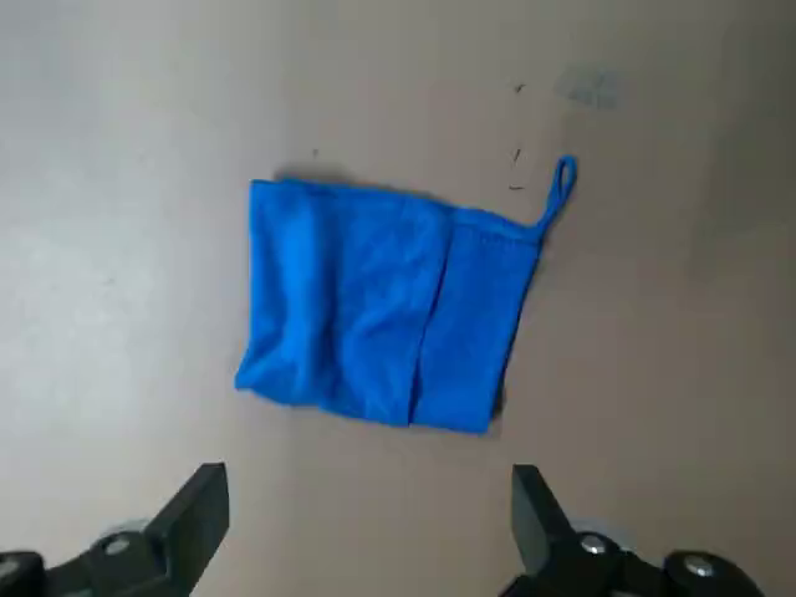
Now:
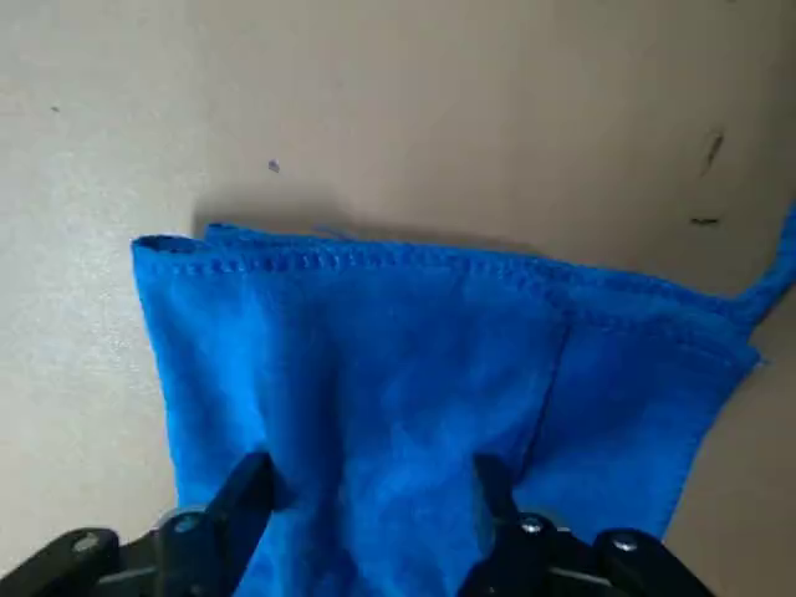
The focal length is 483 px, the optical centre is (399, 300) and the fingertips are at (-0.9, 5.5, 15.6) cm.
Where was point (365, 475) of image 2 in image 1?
[349, 314]
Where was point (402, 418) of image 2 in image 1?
[371, 284]
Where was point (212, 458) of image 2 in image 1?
[271, 301]
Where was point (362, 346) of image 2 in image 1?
[353, 241]
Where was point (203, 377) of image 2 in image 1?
[273, 253]
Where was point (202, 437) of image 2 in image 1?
[268, 287]
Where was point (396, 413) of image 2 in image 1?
[368, 281]
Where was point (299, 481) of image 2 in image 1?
[315, 313]
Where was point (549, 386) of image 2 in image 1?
[443, 265]
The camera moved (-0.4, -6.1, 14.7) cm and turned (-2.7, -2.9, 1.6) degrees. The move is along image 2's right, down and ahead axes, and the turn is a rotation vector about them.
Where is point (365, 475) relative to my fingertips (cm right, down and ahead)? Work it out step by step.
Match in image 1: (349, 314)
Lens distortion: small
Without the rotation = (349, 314) rotated by (2.7, 2.9, -1.6) degrees = (374, 292)
Disparity in y = 292 − 475 = -183 px
Pixels from centre = 292 − 300 = -8 px
Depth = (focal length × move down − pixels from centre × move ahead) ÷ disparity = (483 × (-6.1) − (-8) × 14.7) ÷ (-183) = (-2946.3 − (-117.6)) ÷ (-183) = -2828.7 ÷ (-183) = 15.5 cm
Right of the camera = (x − centre x) × depth ÷ focal length = (365 − 399) × 15.5 ÷ 483 = -1.1 cm
Down from the camera = (y − centre y) × depth ÷ focal length = (475 − 300) × 15.5 ÷ 483 = 5.6 cm
Offset = (right, down, depth) − fingertips = (-1.1, 5.6, 15.5) − (-0.9, 5.5, 15.6) = (-0.2, 0.1, -0.1) cm
Would closing now pinch that exact spot? yes
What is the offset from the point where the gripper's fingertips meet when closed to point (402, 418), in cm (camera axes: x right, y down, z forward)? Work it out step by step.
Match in image 1: (371, 284)
Lens distortion: small
Without the rotation = (371, 284) rotated by (2.7, 2.9, -1.6) degrees = (395, 262)
Disparity in y = 262 − 418 = -156 px
Pixels from centre = 262 − 300 = -38 px
Depth = (focal length × move down − pixels from centre × move ahead) ÷ disparity = (483 × (-6.1) − (-38) × 14.7) ÷ (-156) = (-2946.3 − (-558.6)) ÷ (-156) = -2387.7 ÷ (-156) = 15.3 cm
Right of the camera = (x − centre x) × depth ÷ focal length = (402 − 399) × 15.3 ÷ 483 = 0.1 cm
Down from the camera = (y − centre y) × depth ÷ focal length = (418 − 300) × 15.3 ÷ 483 = 3.7 cm
Offset = (right, down, depth) − fingertips = (0.1, 3.7, 15.3) − (-0.9, 5.5, 15.6) = (1.0, -1.8, -0.3) cm
Would closing now pinch that exact spot? maybe
